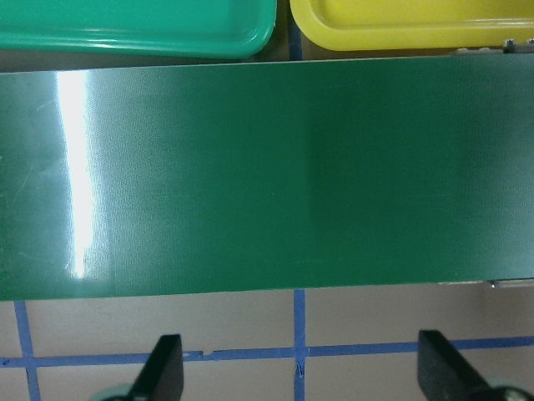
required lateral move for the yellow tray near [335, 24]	right
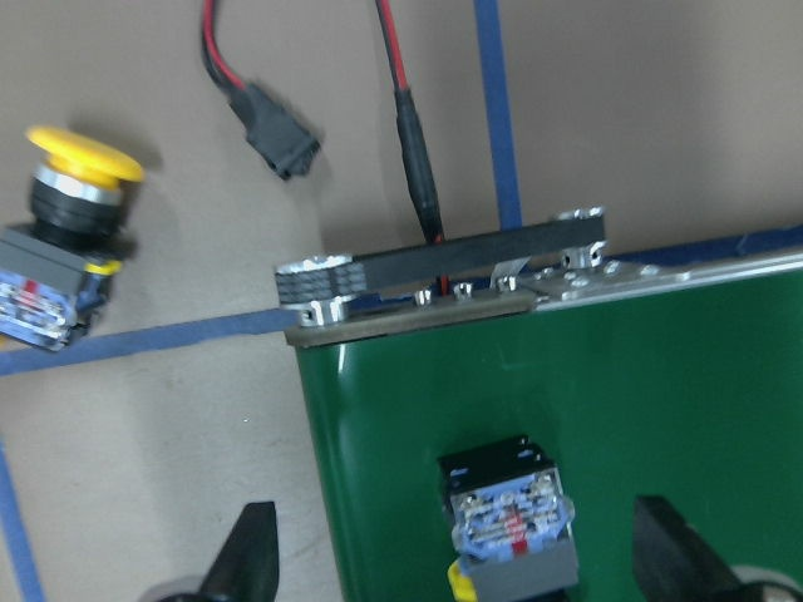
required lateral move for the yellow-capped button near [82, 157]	left
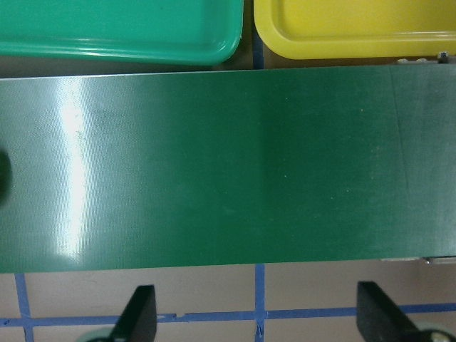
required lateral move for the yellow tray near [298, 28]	right
